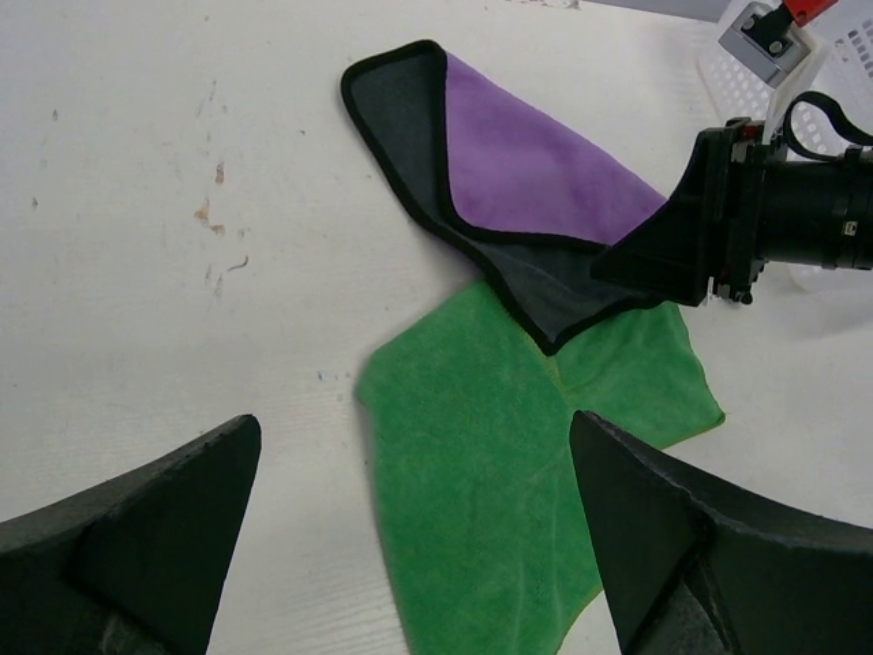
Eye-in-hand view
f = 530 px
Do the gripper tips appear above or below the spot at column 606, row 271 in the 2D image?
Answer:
Below.
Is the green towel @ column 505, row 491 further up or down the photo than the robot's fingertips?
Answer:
Down.
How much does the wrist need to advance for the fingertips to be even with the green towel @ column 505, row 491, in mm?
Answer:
81 millimeters.
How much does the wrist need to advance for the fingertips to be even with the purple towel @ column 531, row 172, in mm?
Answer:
301 millimeters.
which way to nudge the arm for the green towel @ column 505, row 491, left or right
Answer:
Right.
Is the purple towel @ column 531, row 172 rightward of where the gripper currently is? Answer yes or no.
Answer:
Yes.
